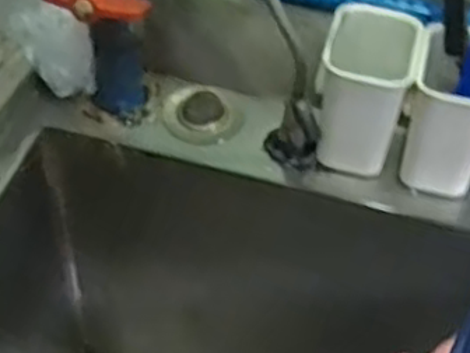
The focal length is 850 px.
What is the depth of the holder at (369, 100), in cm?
69.7
